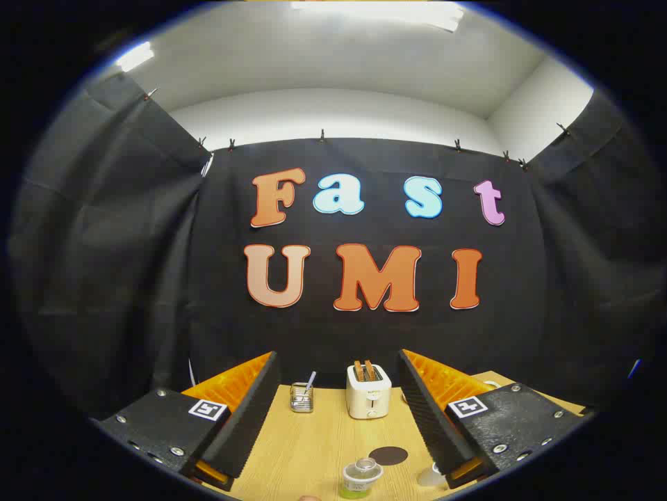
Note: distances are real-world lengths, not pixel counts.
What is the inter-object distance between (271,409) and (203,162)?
4.834 feet

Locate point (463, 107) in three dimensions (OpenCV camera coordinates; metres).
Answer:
(1.441, -1.883, 1.750)

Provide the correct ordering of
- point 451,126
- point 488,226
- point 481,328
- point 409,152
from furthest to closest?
point 451,126, point 409,152, point 488,226, point 481,328

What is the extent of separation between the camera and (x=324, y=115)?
146.4 centimetres

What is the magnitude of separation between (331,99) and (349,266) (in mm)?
1718

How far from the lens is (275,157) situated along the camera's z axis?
1152 millimetres

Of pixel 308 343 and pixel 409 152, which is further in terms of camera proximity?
pixel 409 152

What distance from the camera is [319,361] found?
0.839m

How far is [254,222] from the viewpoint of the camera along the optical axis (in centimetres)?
102.4

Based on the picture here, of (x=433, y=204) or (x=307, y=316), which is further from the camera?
(x=433, y=204)

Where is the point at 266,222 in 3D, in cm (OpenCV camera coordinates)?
(-31.1, -15.2, 102.1)

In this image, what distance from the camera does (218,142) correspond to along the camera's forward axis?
1315 mm

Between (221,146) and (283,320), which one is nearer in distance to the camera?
(283,320)

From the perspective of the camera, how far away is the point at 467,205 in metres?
1.022

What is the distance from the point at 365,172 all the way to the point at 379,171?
71mm

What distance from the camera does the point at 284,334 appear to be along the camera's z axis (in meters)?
0.878

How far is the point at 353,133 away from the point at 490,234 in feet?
3.519

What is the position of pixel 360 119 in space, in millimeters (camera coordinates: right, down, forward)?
(206, -1177, 1495)

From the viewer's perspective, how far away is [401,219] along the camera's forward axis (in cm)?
99.3

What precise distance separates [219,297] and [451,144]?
1.841 m

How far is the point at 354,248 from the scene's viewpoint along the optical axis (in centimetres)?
94.8

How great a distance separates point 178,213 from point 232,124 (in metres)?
1.022

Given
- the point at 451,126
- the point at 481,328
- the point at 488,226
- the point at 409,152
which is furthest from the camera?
the point at 451,126
